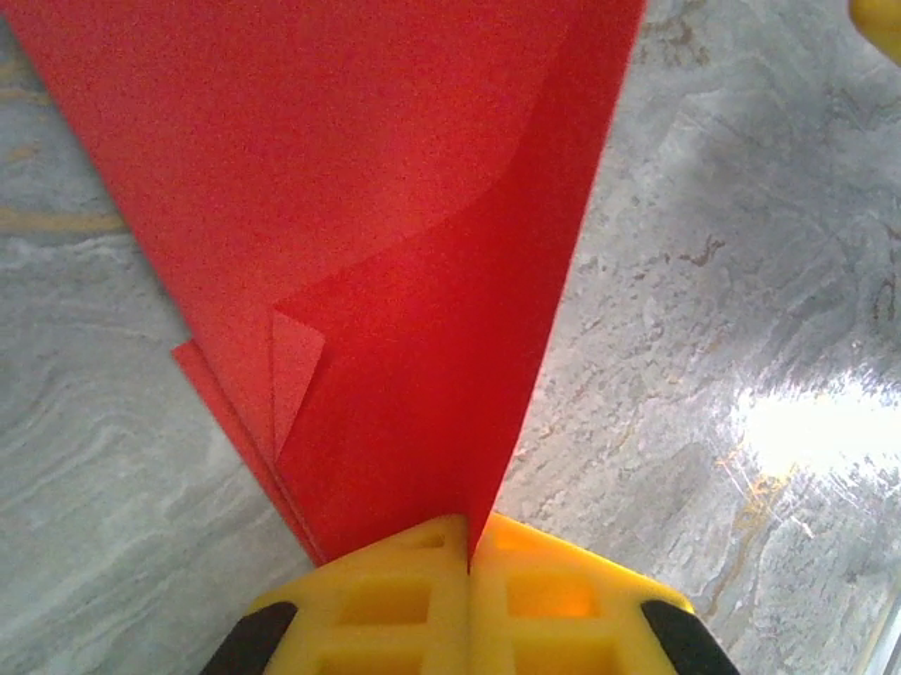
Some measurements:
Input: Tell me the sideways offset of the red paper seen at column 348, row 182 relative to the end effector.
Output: Left by 18mm
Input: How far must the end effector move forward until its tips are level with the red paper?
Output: 19mm
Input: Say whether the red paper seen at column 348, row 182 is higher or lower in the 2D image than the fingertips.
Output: Higher
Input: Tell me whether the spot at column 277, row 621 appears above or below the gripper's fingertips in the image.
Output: Below
